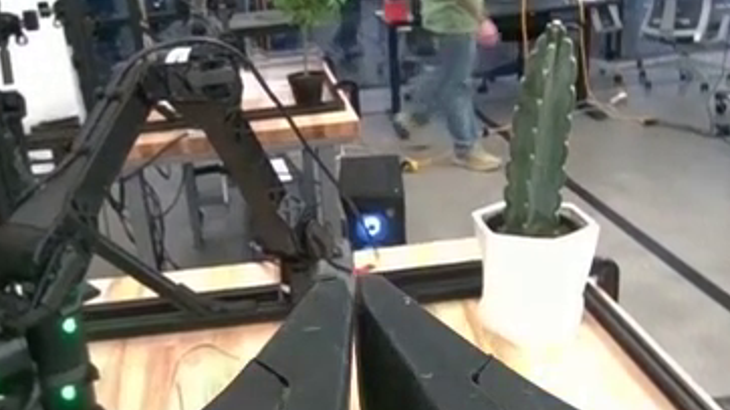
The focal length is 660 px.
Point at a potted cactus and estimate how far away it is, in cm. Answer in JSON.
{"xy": [535, 231], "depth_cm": 76.7}
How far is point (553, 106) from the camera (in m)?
0.704
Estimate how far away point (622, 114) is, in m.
4.525
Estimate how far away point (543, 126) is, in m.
0.712
